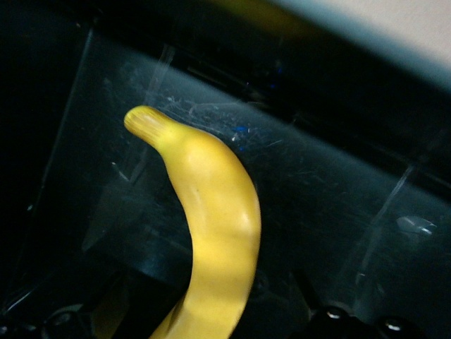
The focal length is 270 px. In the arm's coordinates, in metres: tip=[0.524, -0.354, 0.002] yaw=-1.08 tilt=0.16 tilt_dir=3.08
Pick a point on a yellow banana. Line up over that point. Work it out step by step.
Yellow banana: pixel (218, 227)
Going straight down, the gripper lands at: (210, 276)
Error right in the picture ≈ 0.009 m
Error up in the picture ≈ 0.042 m
Picture right, in the arm's axes = (cos(yaw), sin(yaw)) = (cos(-1.08), sin(-1.08)) = (0.471, -0.882)
Picture up, in the arm's axes = (-sin(yaw), cos(yaw)) = (0.882, 0.471)
Move = error right × picture right + error up × picture up = 0.009 × (0.471, -0.882) + 0.042 × (0.882, 0.471) = (0.041, 0.012) m
Target = tip + move = (0.524, -0.354) + (0.041, 0.012) = (0.565, -0.342) m
Length of the move = √(0.041² + 0.012²) = 0.043 m
Lined up before moving (within 0.02 m)? 0.043 ≥ 0.02, so no
